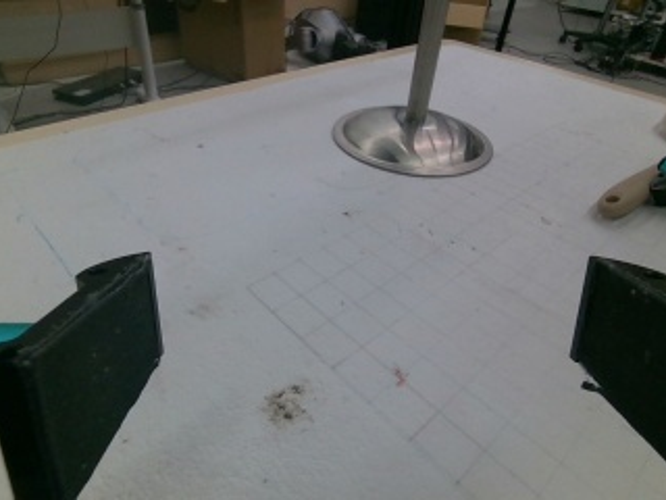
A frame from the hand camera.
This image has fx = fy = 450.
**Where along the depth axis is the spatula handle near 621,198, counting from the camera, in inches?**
It's roughly 13.5 in from the lens.

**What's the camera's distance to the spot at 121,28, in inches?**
Approximately 67.2 in.

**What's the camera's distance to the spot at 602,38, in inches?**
Roughly 126.7 in from the viewpoint.

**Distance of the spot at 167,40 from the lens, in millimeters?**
Roughly 2333 mm.

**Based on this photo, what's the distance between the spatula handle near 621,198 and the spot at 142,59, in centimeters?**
~191.7 cm

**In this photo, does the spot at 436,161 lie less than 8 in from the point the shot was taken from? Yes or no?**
no

